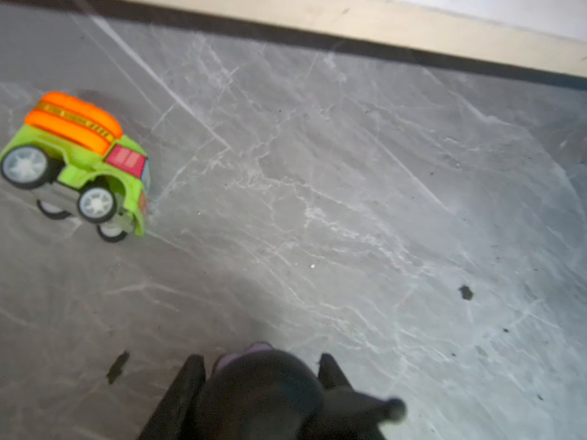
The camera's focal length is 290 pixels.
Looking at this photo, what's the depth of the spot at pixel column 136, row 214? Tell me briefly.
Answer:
About 9.0 cm from the camera.
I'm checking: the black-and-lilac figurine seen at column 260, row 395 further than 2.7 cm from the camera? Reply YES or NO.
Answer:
YES.
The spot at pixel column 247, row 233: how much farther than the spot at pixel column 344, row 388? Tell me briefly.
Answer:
Looks like 5.2 cm.
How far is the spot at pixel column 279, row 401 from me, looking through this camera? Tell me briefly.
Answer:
Depth: 6.6 cm.
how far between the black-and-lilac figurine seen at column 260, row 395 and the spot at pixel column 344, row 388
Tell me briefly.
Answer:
Looks like 2.3 cm.
